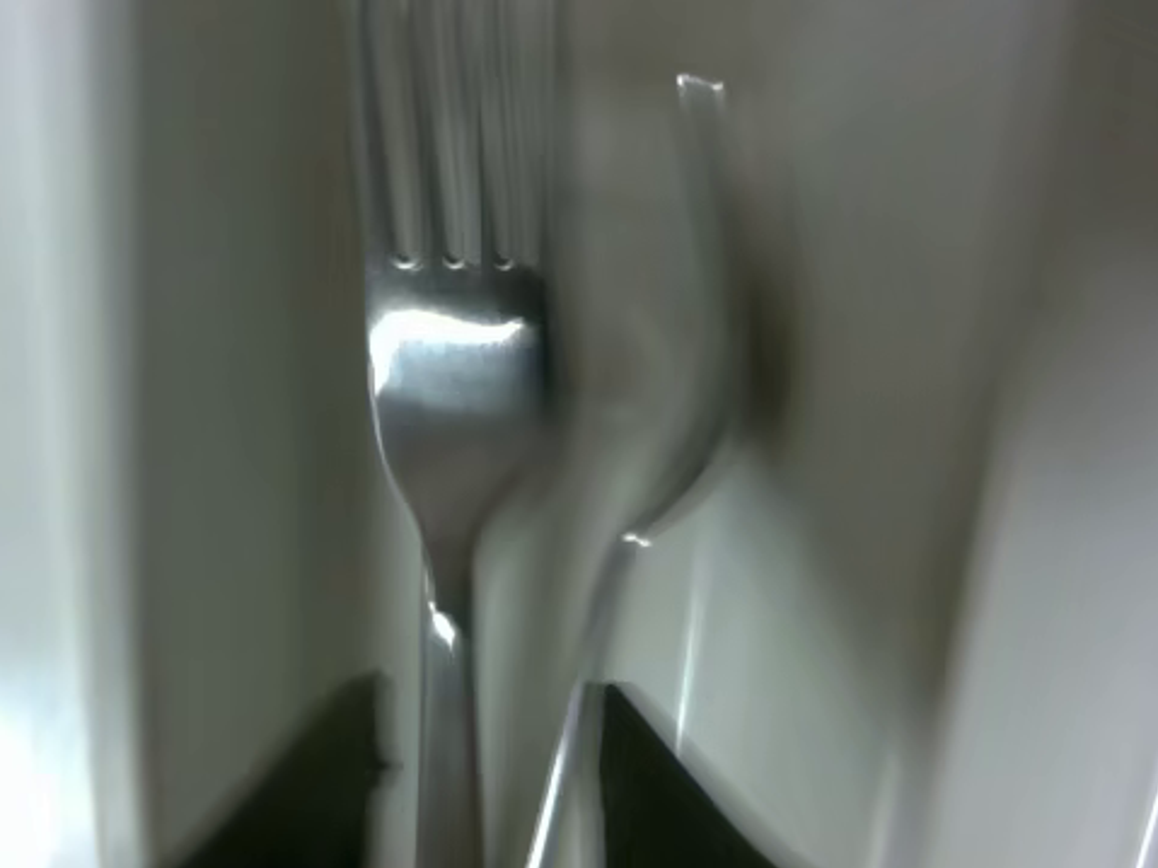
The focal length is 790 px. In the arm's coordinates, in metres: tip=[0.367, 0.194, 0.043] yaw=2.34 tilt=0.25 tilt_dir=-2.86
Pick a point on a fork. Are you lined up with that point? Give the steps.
Fork: pixel (462, 397)
Going straight down, the gripper lands at: (446, 586)
Offset right in the image ≈ 0.003 m
Offset up in the image ≈ 0.033 m
Image right, in the arm's axes = (cos(yaw), sin(yaw)) = (cos(2.34), sin(2.34)) = (-0.696, 0.718)
Image up, in the arm's axes = (-sin(yaw), cos(yaw)) = (-0.718, -0.696)
Move = offset right × image right + offset up × image up = 0.003 × (-0.696, 0.718) + 0.033 × (-0.718, -0.696) = (-0.026, -0.021) m
Goal = tip + move = (0.367, 0.194) + (-0.026, -0.021) = (0.341, 0.173) m
Length of the move = √((-0.026)² + (-0.021)²) = 0.033 m
Lined up (within 0.02 m)? 0.033 ≥ 0.02, so no
